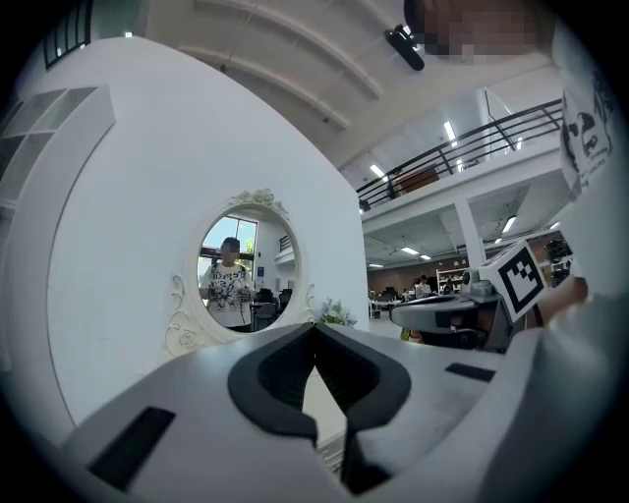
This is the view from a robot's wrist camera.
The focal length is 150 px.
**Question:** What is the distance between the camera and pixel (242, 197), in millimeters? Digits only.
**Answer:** 603

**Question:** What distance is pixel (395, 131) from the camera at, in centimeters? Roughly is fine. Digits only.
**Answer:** 296

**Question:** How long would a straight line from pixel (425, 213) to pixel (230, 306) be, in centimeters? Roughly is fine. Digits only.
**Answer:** 321

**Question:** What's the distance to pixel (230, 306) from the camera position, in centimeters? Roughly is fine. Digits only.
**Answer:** 53

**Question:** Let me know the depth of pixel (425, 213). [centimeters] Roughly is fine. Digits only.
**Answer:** 238

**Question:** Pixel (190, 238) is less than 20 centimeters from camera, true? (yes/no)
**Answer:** no

